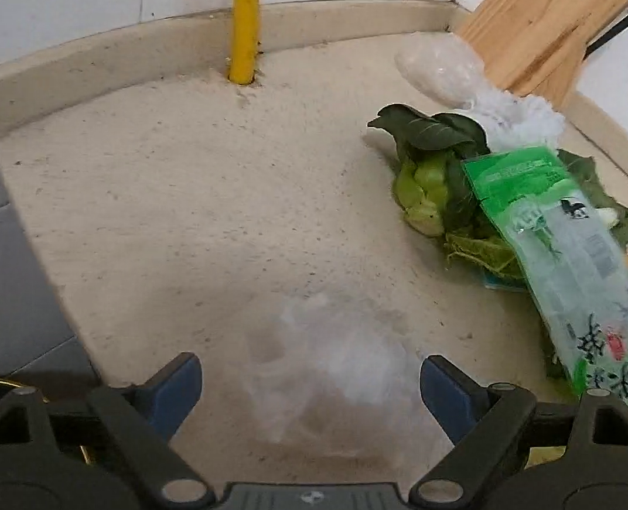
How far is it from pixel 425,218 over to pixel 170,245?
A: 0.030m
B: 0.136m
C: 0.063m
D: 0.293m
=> B
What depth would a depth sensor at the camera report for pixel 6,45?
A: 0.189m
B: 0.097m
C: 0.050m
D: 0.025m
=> A
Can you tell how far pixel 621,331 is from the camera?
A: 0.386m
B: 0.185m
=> B
